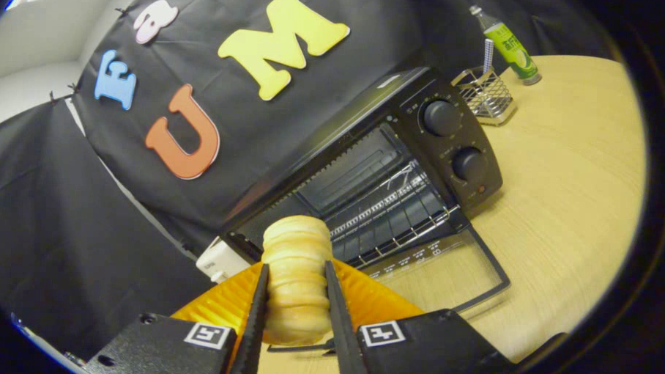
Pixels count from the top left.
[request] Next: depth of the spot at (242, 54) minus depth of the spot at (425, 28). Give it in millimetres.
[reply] The gap is 96 millimetres.
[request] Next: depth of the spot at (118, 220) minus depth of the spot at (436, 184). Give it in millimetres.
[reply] The gap is 368 millimetres.
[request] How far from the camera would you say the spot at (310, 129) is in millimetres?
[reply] It's 611 millimetres away.
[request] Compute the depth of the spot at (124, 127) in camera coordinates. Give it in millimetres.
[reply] It's about 664 millimetres away.
